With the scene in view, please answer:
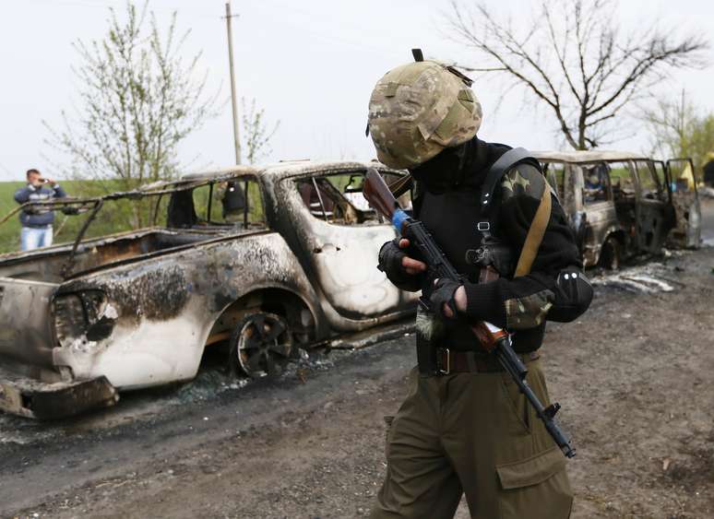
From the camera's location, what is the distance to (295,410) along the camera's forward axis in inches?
183

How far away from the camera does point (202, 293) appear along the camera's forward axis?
4.75 m

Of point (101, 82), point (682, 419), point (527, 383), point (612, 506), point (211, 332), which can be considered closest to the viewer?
point (527, 383)

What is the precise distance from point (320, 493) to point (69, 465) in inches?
59.2

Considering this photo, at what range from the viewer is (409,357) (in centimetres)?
579

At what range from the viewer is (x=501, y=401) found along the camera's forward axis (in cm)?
201

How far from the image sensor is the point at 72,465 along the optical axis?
3926mm

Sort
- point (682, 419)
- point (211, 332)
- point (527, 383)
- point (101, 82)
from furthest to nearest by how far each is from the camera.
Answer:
point (101, 82), point (211, 332), point (682, 419), point (527, 383)

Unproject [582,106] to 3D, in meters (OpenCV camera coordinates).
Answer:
(6.42, -4.36, 19.98)

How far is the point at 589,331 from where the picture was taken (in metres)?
6.54

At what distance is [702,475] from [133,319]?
3361 millimetres

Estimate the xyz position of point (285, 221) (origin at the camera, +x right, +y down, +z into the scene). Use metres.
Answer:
(-0.54, -0.29, 5.34)

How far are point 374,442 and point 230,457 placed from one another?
82 centimetres

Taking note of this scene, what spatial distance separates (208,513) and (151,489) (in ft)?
1.46

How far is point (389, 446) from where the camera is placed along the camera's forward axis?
2.22 metres

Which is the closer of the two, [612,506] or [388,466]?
[388,466]

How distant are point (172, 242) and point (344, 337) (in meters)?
1.68

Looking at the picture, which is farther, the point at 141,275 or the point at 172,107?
the point at 172,107

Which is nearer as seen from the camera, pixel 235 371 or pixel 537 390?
pixel 537 390

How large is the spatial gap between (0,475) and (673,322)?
5865 mm

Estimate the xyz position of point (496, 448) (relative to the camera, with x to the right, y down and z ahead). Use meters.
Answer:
(0.39, 0.53, 1.98)

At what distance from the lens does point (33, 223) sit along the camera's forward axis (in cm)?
957

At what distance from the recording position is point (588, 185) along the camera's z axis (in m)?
8.88
